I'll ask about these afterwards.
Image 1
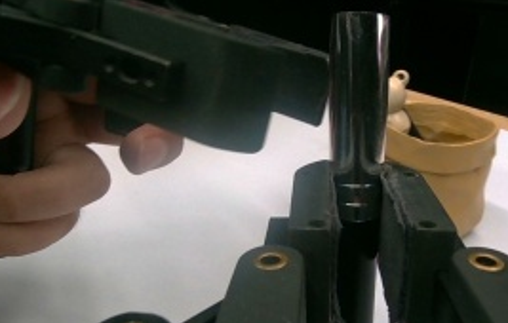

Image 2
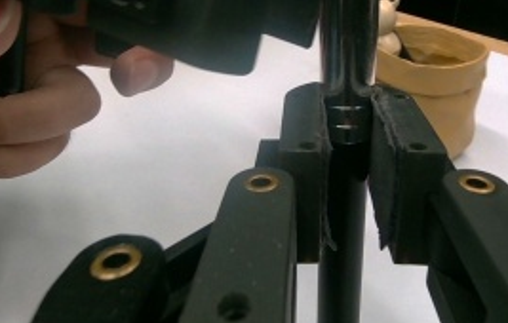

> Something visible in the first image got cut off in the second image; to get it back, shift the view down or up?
up
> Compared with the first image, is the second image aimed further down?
yes
